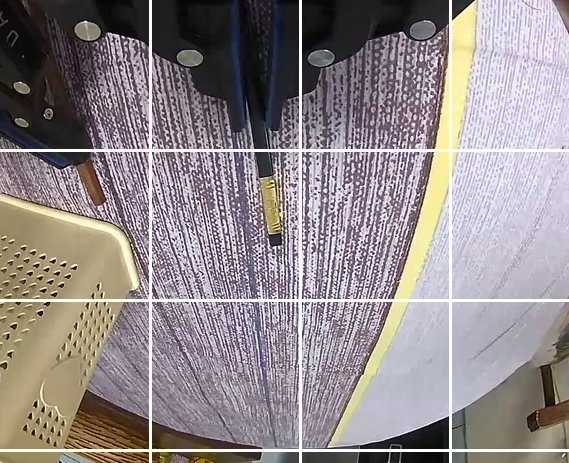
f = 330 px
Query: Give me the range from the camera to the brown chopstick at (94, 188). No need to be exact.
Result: 16 centimeters from the camera.
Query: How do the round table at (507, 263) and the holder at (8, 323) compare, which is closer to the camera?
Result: Pretty sure it's the holder.
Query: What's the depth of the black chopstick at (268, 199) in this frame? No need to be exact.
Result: About 15 centimeters from the camera.
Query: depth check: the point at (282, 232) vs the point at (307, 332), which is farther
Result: Looks like the point at (307, 332).
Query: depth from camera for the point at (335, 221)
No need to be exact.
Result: Maybe 16 centimeters.
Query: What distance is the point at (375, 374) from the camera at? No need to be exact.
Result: 26 centimeters, roughly.
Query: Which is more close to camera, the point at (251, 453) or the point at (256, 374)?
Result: Closer: the point at (256, 374)
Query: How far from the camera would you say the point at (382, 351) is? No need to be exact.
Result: Around 23 centimeters.
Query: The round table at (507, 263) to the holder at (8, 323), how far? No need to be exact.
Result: Estimated: 27 centimeters.
